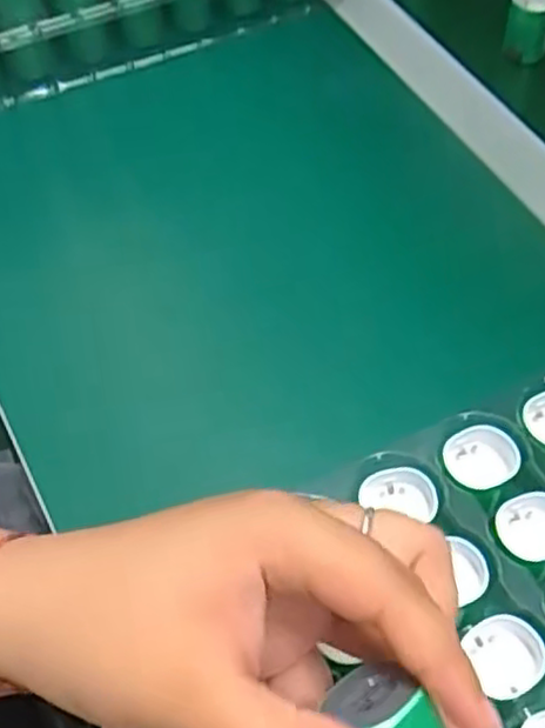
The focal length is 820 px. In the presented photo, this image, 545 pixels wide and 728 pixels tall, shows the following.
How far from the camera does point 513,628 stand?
10.97 inches

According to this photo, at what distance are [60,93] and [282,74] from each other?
0.138m

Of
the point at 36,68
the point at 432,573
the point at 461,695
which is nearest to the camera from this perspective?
the point at 461,695

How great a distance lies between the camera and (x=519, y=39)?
54.9cm

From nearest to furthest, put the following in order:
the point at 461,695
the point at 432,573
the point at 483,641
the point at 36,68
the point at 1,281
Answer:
1. the point at 461,695
2. the point at 432,573
3. the point at 483,641
4. the point at 36,68
5. the point at 1,281

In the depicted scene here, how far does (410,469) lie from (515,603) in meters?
0.066

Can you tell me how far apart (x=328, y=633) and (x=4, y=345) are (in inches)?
18.85

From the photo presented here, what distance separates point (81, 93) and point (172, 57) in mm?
61

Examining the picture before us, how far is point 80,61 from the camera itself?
0.539 metres

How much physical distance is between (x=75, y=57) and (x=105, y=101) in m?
0.029

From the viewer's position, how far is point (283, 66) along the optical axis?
548mm

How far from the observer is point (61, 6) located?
51.8 centimetres

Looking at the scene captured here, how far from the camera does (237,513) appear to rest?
0.702 ft

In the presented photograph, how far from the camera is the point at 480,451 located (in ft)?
1.100

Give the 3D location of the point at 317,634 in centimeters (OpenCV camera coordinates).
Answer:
(1.4, 8.2, 24.1)

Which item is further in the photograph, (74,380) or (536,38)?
(74,380)

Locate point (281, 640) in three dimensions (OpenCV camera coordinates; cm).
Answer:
(0.2, 8.2, 23.5)

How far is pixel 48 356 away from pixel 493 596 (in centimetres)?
47.9

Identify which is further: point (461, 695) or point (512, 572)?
point (512, 572)

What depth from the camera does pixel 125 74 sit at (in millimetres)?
541

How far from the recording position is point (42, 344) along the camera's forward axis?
67.0cm

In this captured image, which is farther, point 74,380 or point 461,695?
point 74,380

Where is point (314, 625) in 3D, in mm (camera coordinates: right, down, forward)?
(13, 79, 240)
